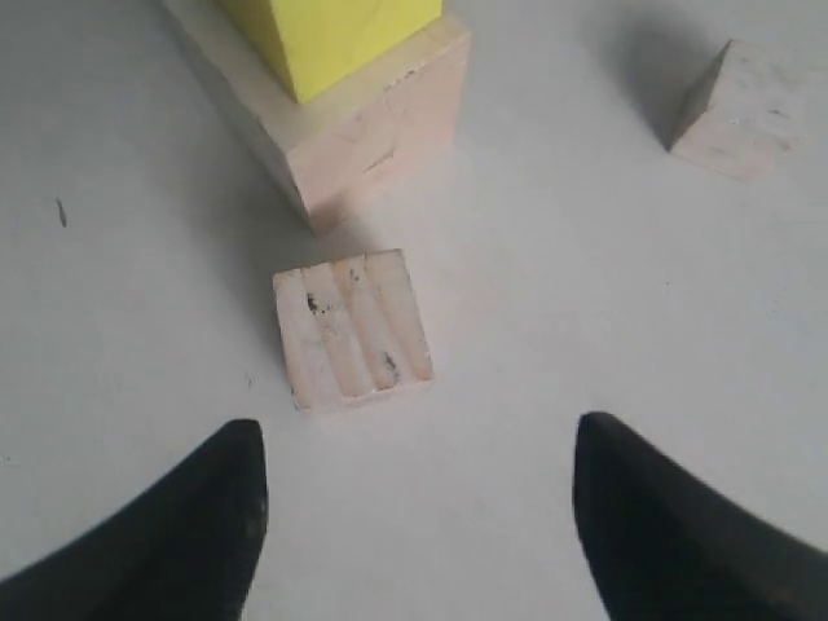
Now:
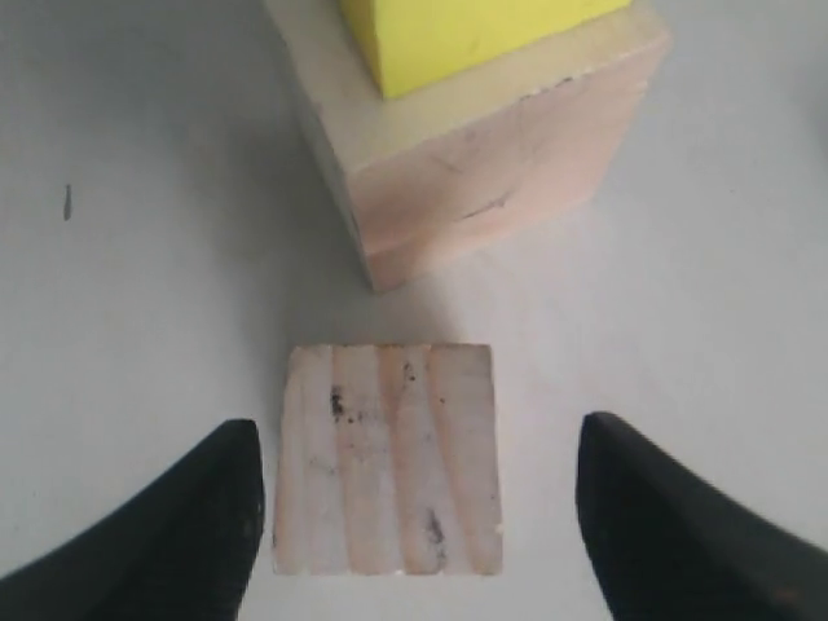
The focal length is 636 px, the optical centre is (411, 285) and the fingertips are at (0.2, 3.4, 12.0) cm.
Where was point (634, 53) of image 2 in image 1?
[450, 48]
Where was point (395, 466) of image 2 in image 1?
[357, 332]
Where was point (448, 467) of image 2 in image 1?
[390, 326]
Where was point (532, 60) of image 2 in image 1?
[386, 63]
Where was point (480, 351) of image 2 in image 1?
[396, 253]
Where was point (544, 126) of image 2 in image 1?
[404, 102]
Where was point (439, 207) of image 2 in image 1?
[348, 167]
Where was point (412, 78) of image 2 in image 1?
[314, 88]
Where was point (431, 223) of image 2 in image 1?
[346, 178]
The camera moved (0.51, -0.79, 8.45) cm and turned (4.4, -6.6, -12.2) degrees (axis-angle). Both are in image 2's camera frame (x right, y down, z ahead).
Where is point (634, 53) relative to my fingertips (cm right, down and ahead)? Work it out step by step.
In image 1: (450, 48)
Lens distortion: small
With the camera's turn undone = (450, 48) rotated by (-4.4, 6.6, 12.2) degrees = (566, 119)
Shift in x = 566 - 634 = -68 px
Pixels from centre = 566 - 411 = 155 px
Depth = (focal length * move right - pixels from centre * move ahead) / shift = (636 * 0.51 - 155 * 8.45) / (-68) = (324.36 - 1309.75) / (-68) = -985.39 / (-68) = 14.5 cm
Right of the camera = (x - centre x) * depth / focal length = (634 - 411) * 14.5 / 636 = 5.1 cm
Down from the camera = (y - centre y) * depth / focal length = (53 - 285) * 14.5 / 636 = -5.3 cm
From the fingertips = (right, down, depth) - fingertips = (5.1, -5.3, 14.5) - (0.2, 3.4, 12.0) = (4.9, -8.7, 2.5) cm
Would the fingertips close on that exact spot? no
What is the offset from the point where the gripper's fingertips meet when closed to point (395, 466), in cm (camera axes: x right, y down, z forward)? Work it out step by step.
In image 1: (357, 332)
Lens distortion: small
With the camera's turn undone = (357, 332) rotated by (-4.4, 6.6, 12.2) degrees = (416, 376)
Shift in y = 376 - 466 = -90 px
Pixels from centre = 376 - 285 = 91 px
Depth = (focal length * move down - pixels from centre * move ahead) / shift = (636 * (-0.79) - 91 * 8.45) / (-90) = (-502.44 - 768.95) / (-90) = -1271.39 / (-90) = 14.1 cm
Right of the camera = (x - centre x) * depth / focal length = (395 - 411) * 14.1 / 636 = -0.4 cm
Down from the camera = (y - centre y) * depth / focal length = (466 - 285) * 14.1 / 636 = 4.0 cm
From the fingertips = (right, down, depth) - fingertips = (-0.4, 4.0, 14.1) - (0.2, 3.4, 12.0) = (-0.6, 0.6, 2.1) cm
Would the fingertips close on that exact spot? no
